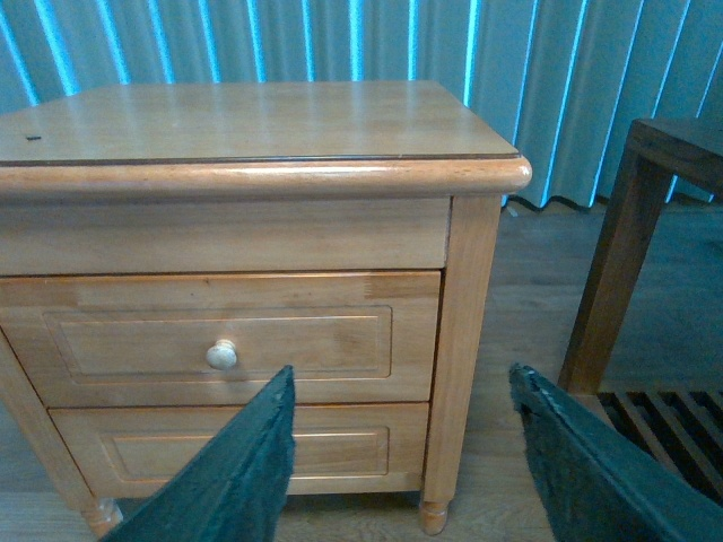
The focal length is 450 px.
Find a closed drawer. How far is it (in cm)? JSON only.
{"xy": [220, 340], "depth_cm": 39.1}
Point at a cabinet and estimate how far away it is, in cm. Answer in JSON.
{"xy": [475, 294], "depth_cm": 37.1}
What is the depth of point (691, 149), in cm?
42.1
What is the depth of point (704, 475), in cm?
57.9
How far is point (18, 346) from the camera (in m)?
0.389
